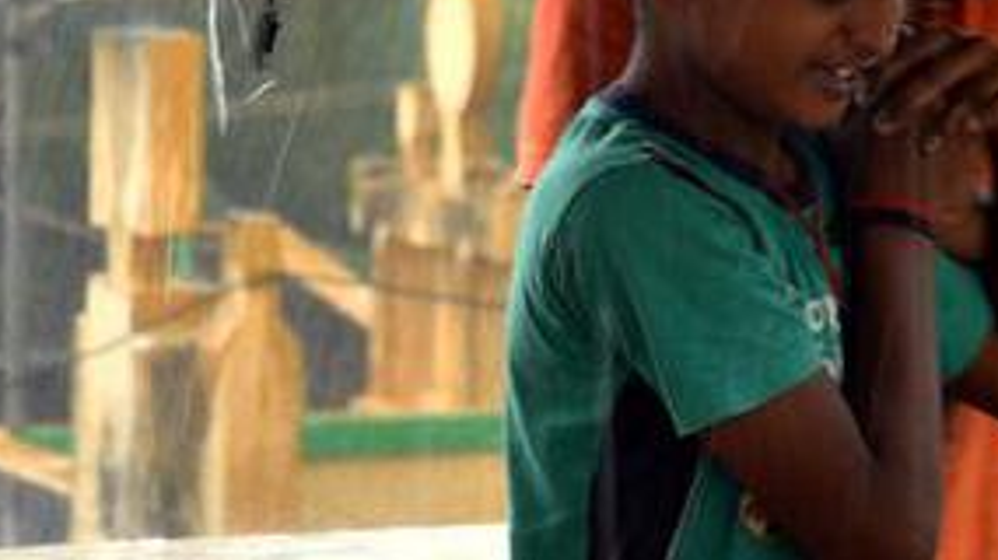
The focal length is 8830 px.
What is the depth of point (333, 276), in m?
20.91
